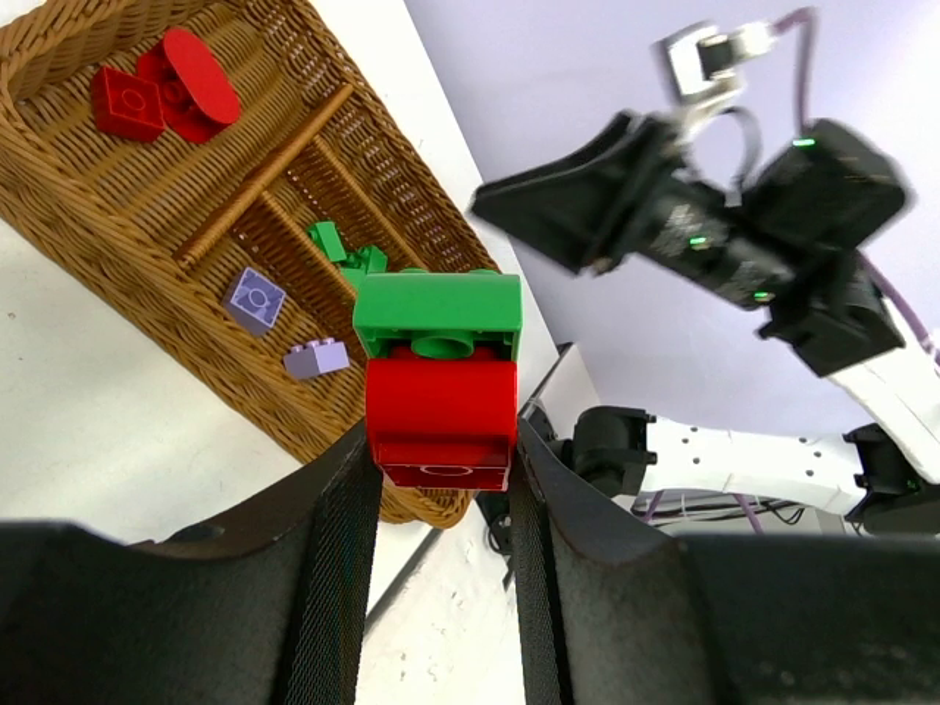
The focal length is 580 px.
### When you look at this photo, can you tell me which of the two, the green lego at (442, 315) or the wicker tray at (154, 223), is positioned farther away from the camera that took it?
wicker tray

